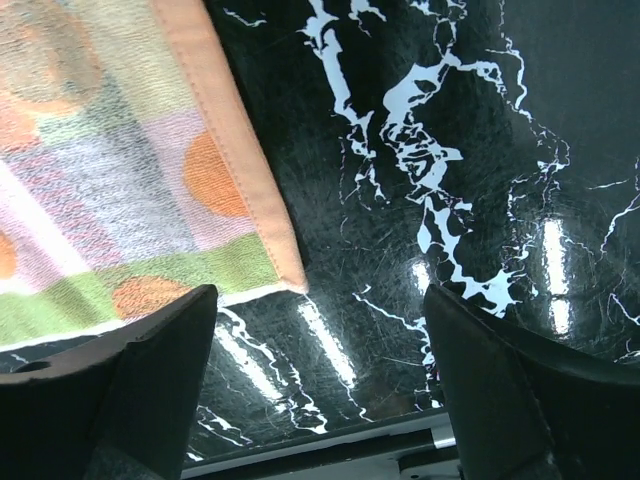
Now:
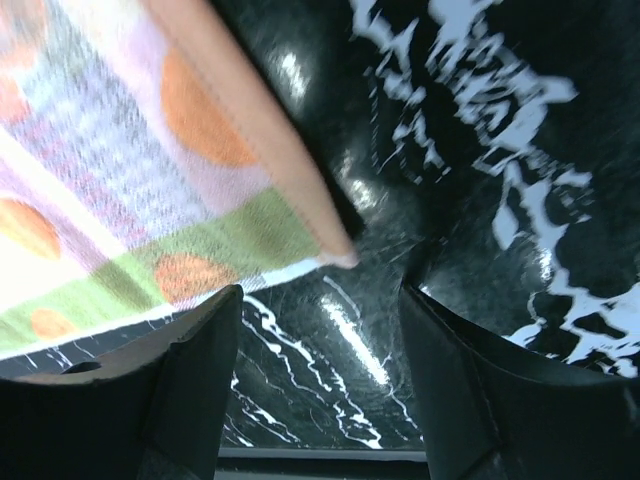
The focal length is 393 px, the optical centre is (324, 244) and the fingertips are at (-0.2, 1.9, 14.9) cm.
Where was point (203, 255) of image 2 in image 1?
[175, 278]
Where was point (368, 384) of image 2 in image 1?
[320, 373]
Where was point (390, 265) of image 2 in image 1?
[345, 270]
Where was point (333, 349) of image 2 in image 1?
[293, 346]
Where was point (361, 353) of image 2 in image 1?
[316, 346]
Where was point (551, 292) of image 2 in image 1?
[453, 280]
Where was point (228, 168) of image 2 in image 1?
[224, 217]
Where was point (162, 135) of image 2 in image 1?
[175, 186]
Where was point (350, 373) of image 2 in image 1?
[306, 366]
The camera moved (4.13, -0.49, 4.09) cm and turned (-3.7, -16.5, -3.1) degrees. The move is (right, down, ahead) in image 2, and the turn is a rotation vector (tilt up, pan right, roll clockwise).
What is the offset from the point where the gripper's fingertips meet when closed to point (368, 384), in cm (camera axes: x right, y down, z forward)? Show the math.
Same point in image 1: (320, 373)
Lens distortion: small
With the camera's turn undone = (320, 373) rotated by (3.7, 16.5, 3.1) degrees = (428, 352)
Disparity in x = 428 - 368 = 60 px
Pixels from centre = 428 - 324 = 104 px
Depth = (focal length * move right - pixels from centre * move ahead) / disparity = (393 * 4.13 - 104 * 4.09) / 60 = (1623.09 - 425.36) / 60 = 1197.73 / 60 = 20.0 cm
Right of the camera = (x - centre x) * depth / focal length = (368 - 324) * 20.0 / 393 = 2.2 cm
Down from the camera = (y - centre y) * depth / focal length = (384 - 244) * 20.0 / 393 = 7.1 cm
Offset = (right, down, depth) - fingertips = (2.2, 7.1, 20.0) - (-0.2, 1.9, 14.9) = (2.4, 5.2, 5.1) cm
Between the fingers? no
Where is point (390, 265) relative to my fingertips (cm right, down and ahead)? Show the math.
Same point in image 1: (345, 270)
Lens distortion: small
With the camera's turn undone = (345, 270) rotated by (3.7, 16.5, 3.1) degrees = (463, 250)
Disparity in x = 463 - 390 = 73 px
Pixels from centre = 463 - 324 = 139 px
Depth = (focal length * move right - pixels from centre * move ahead) / disparity = (393 * 4.13 - 139 * 4.09) / 73 = (1623.09 - 568.51) / 73 = 1054.58 / 73 = 14.4 cm
Right of the camera = (x - centre x) * depth / focal length = (390 - 324) * 14.4 / 393 = 2.4 cm
Down from the camera = (y - centre y) * depth / focal length = (265 - 244) * 14.4 / 393 = 0.8 cm
Offset = (right, down, depth) - fingertips = (2.4, 0.8, 14.4) - (-0.2, 1.9, 14.9) = (2.6, -1.1, -0.5) cm
Between the fingers? maybe
